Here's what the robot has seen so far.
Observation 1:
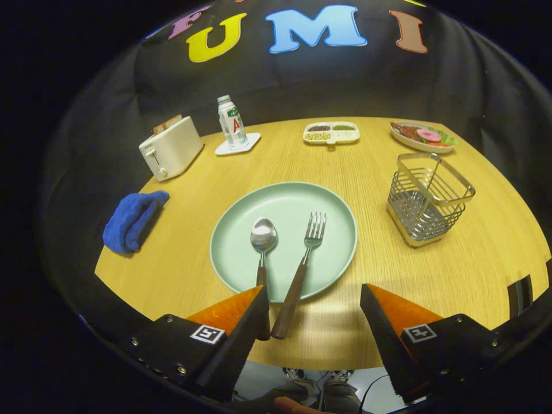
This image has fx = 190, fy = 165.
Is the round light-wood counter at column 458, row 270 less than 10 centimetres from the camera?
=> no
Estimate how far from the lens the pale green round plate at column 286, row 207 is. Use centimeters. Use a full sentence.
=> From the look of it, the pale green round plate at column 286, row 207 is 29.9 centimetres from the camera.
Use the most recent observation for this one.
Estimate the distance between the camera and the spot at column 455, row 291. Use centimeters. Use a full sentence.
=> The range from the camera to the spot at column 455, row 291 is 12.5 centimetres.
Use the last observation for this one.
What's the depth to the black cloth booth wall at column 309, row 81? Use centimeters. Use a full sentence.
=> Seen from the camera, the black cloth booth wall at column 309, row 81 lies at a depth of 52.8 centimetres.
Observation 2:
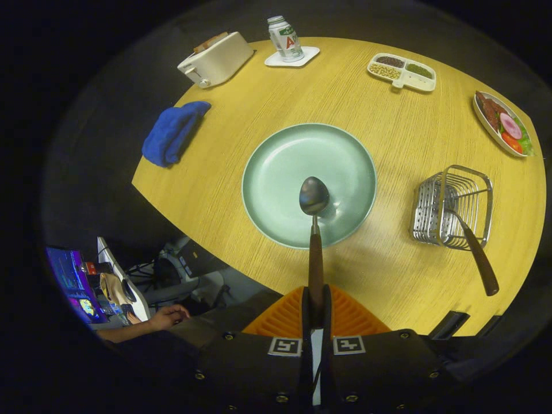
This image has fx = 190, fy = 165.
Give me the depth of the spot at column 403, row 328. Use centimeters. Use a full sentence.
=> The distance between the lens and the spot at column 403, row 328 is 19.1 centimetres.
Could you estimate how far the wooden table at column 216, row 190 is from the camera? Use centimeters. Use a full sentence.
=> Looking through the camera, the wooden table at column 216, row 190 is about 35.7 centimetres away.
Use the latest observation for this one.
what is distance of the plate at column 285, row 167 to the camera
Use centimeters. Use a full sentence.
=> Relative to the camera, the plate at column 285, row 167 sits at a depth of 30.0 centimetres.
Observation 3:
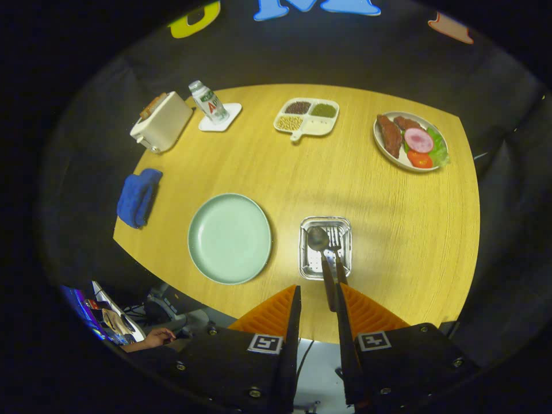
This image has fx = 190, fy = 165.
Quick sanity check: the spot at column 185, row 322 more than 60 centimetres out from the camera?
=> yes
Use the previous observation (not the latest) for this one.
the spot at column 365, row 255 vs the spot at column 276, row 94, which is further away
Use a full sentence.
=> Of the pair the spot at column 365, row 255 and the spot at column 276, row 94, the one farther out is the spot at column 276, row 94.
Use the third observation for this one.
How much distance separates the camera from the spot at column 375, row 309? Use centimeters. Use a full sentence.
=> Along the camera's viewing axis, the spot at column 375, row 309 is 8.6 centimetres out.
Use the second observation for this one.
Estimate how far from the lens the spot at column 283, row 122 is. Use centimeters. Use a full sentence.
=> Measured from the camera, the spot at column 283, row 122 is 32.3 centimetres away.
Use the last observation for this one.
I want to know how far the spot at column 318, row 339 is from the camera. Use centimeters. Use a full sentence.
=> The camera sees the spot at column 318, row 339 at a depth of 27.4 centimetres.
